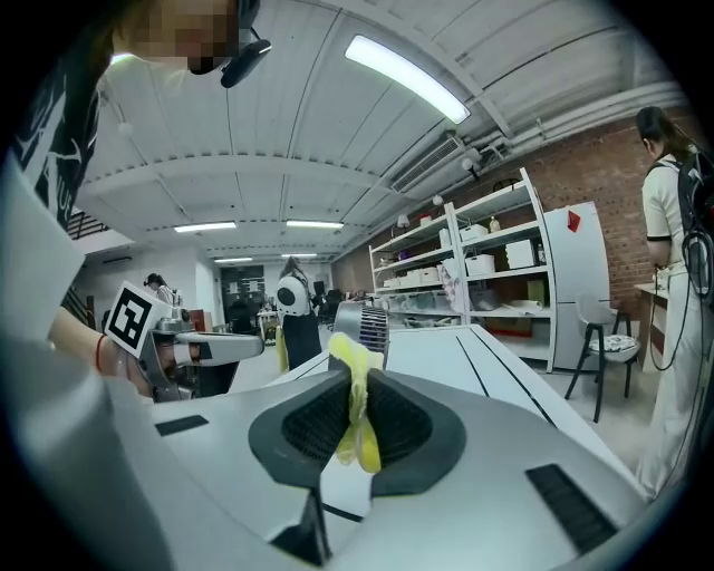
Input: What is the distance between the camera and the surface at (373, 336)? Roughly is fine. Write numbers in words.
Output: Twenty-four centimetres.
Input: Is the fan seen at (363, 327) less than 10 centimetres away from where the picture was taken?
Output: No.
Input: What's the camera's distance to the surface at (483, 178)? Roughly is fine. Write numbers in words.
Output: One hundred ninety-two centimetres.
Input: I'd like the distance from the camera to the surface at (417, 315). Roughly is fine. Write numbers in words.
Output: Two hundred seventy-four centimetres.
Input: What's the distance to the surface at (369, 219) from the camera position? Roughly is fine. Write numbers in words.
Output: Four hundred twenty-three centimetres.
